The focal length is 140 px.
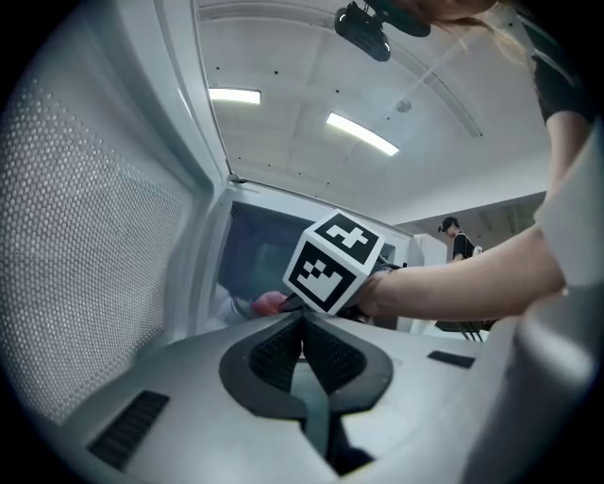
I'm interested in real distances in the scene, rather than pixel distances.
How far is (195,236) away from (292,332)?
12.2cm

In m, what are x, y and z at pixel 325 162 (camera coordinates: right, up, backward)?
(0.697, 2.372, -3.880)

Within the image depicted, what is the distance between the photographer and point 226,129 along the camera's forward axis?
3047mm

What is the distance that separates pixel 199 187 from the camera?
107 mm

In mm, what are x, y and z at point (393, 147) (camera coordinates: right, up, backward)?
(1441, 1484, -1780)

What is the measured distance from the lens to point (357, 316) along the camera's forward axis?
0.155m

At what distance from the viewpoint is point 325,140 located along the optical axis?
120.38 inches

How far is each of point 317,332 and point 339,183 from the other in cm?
536.9

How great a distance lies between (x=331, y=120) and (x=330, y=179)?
3.094m

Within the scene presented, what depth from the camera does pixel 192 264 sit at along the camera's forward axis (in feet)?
0.397

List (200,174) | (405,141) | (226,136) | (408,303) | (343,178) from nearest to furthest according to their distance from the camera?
(200,174)
(408,303)
(405,141)
(226,136)
(343,178)

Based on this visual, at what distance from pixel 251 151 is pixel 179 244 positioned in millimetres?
5011

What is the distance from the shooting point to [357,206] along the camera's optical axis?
16.378ft

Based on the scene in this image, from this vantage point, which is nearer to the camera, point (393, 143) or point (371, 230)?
point (371, 230)

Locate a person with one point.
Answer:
(461, 244)

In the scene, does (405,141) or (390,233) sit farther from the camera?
(405,141)

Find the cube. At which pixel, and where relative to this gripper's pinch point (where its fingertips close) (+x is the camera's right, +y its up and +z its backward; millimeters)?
[335,262], offset (19, 37, 1)

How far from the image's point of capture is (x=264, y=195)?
0.612 ft

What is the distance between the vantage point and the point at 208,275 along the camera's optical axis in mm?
159
